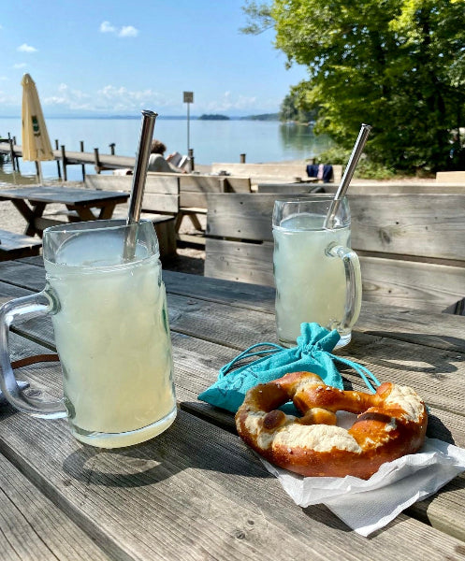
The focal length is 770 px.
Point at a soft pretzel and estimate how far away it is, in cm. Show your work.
Position in the image: (320, 430)
Endpoints: (236, 421), (425, 430)
Span in the image = √((425 − 236)² + (430 − 421)²) = 189 px
Actual span ≈ 13.4 cm
Depth = focal length × actual span ÷ span in the image = 770 × 13.4 ÷ 189 = 54.6 cm
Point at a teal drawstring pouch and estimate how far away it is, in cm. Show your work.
Position in the image: (283, 365)
Endpoints: (198, 396), (367, 368)
Span in the image = √((367 − 198)² + (396 − 368)²) = 171 px
Actual span ≈ 15.0 cm
Depth = focal length × actual span ÷ span in the image = 770 × 15.0 ÷ 171 = 67.5 cm
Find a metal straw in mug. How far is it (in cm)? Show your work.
Position in the image: (139, 182)
Endpoints: (126, 259), (151, 111)
Span in the image = √((151 − 126)² + (259 − 111)²) = 150 px
Actual span ≈ 10.8 cm
Depth = focal length × actual span ÷ span in the image = 770 × 10.8 ÷ 150 = 55.4 cm
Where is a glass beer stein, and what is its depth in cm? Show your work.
Position in the image: (314, 268)
Endpoints: (307, 199), (337, 345)
Span in the image = √((337 − 307)² + (345 − 199)²) = 149 px
Actual span ≈ 14.4 cm
Depth = focal length × actual span ÷ span in the image = 770 × 14.4 ÷ 149 = 74.4 cm
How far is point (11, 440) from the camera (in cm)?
59.9
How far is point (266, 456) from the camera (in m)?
0.547
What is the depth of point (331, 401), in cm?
57.6
